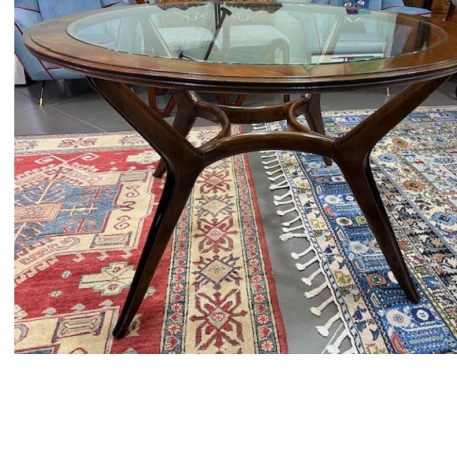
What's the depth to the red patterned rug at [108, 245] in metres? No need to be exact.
1.8

